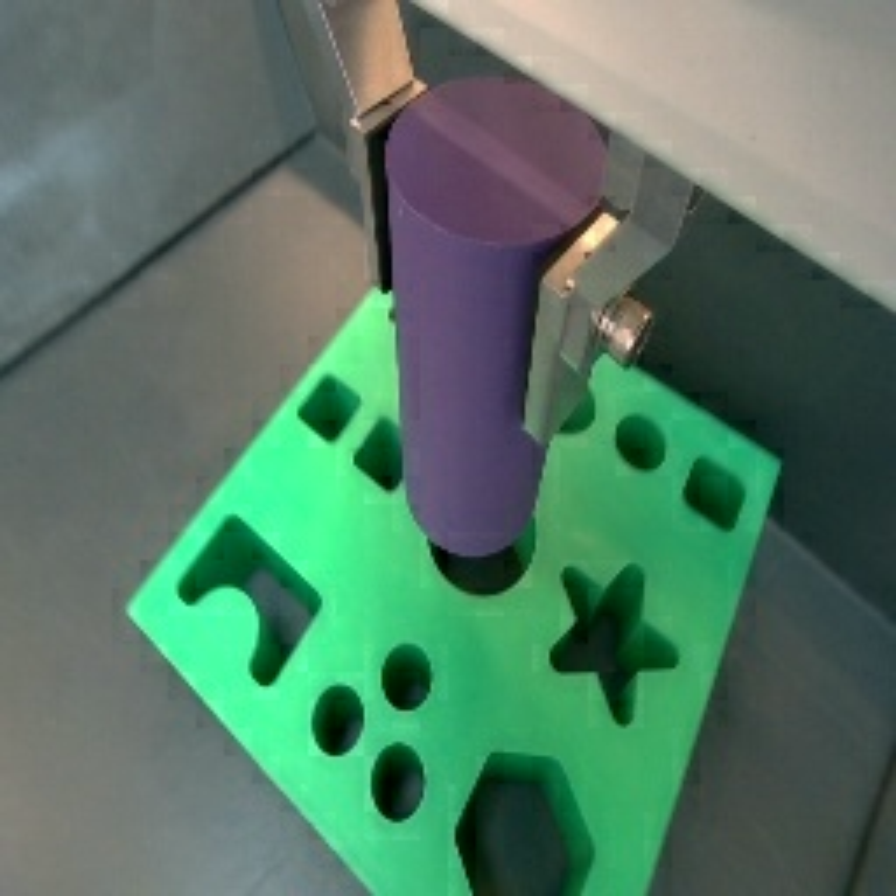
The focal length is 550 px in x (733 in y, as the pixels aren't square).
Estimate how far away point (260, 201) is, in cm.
43.9
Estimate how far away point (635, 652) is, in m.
0.256
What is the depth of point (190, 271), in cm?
40.6
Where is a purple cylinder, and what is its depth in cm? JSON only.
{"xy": [491, 180], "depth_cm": 12.3}
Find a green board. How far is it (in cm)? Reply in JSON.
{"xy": [610, 586], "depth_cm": 25.6}
